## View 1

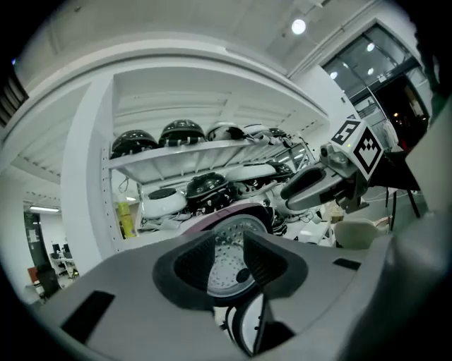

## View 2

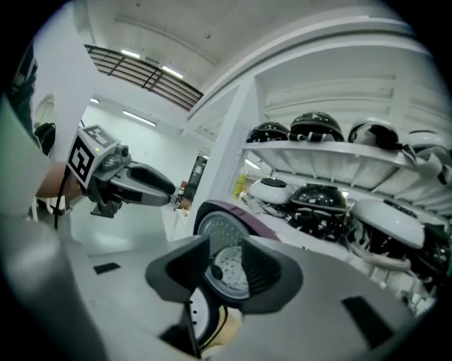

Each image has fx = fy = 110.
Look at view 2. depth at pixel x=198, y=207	0.8 meters
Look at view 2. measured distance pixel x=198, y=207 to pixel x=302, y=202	0.7 meters
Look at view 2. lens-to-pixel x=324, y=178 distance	0.7 meters
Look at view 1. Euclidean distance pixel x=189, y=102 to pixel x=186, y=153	1.2 meters
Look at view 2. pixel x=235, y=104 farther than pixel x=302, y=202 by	0.5 meters
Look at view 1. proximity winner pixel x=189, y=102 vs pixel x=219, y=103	Pixel x=189, y=102
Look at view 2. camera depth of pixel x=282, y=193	0.6 meters
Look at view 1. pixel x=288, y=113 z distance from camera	2.2 meters
